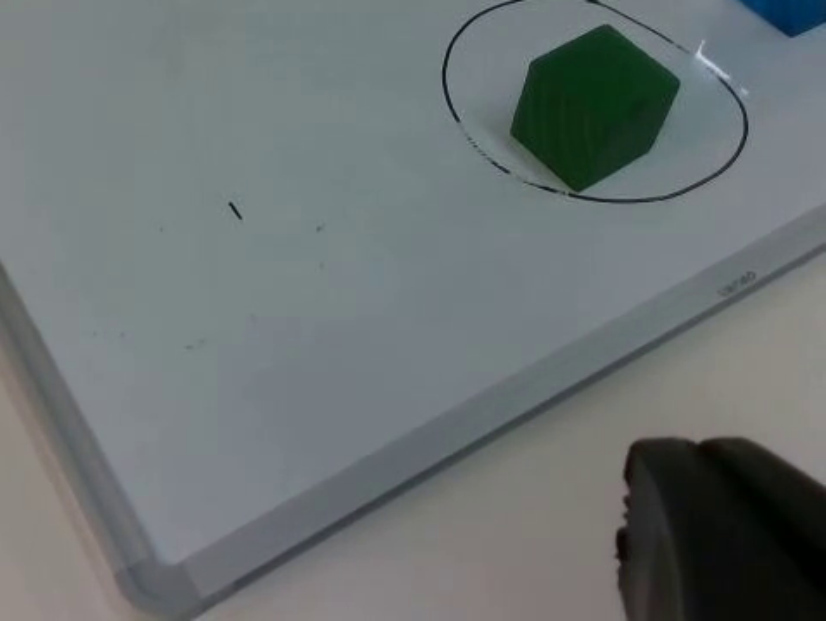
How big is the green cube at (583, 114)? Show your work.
True span ≈ 6.8 cm
Opposite edges: (542, 161), (640, 49)
Span in the image = sqrt((640 - 542)^2 + (161 - 49)^2) = 149 px
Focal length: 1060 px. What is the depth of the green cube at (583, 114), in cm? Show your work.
Depth = focal length * true span / span in the image = 1060 * 6.8 / 149 = 48.4 cm
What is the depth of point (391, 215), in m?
0.501
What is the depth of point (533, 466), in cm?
42.1
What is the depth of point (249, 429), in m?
0.428
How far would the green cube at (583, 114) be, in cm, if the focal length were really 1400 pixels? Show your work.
Depth = focal length * true span / span in the image = 1400 * 6.8 / 149 = 63.9 cm
